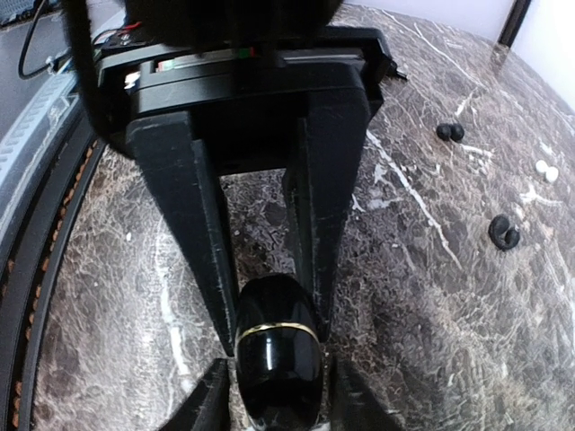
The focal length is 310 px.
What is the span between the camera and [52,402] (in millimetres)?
104

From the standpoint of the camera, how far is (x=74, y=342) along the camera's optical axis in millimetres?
125

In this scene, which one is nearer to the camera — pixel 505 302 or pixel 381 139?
pixel 505 302

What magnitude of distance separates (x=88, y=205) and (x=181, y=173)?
0.134 meters

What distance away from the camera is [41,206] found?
0.170 meters

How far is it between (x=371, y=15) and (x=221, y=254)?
53.9cm

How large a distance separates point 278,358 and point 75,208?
17.5 centimetres

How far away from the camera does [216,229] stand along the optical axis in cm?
8.5

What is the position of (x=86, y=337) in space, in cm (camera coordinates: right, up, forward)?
(-9.8, -6.1, 12.8)

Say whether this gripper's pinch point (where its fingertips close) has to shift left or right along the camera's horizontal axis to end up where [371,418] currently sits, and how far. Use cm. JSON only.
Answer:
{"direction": "right", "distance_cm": 2.3}

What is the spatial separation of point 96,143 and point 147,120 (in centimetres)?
17.3

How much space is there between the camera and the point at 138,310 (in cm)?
14.0

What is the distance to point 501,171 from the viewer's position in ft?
0.749

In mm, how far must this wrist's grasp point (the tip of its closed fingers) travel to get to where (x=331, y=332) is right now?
55

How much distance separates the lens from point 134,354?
0.127 metres

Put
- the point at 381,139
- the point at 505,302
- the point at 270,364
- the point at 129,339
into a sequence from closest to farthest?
the point at 270,364 < the point at 129,339 < the point at 505,302 < the point at 381,139

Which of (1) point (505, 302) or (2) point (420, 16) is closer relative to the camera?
(1) point (505, 302)

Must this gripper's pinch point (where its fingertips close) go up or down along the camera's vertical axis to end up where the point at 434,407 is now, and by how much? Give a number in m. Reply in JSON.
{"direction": "down", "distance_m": 0.043}

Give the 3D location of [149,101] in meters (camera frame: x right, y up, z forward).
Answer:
(-0.037, 0.033, 0.079)

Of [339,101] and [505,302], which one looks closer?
[339,101]

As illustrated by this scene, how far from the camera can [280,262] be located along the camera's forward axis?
16.3cm

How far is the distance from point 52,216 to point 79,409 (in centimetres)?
12.3

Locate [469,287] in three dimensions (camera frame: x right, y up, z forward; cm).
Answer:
(11.7, -4.4, 16.0)

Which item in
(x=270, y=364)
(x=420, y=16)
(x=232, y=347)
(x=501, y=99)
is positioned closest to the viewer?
(x=270, y=364)

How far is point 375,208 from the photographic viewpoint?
0.190 metres

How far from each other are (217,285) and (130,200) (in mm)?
122

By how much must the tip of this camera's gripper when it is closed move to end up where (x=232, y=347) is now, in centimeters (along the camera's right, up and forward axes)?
(-1.6, 0.9, 0.0)
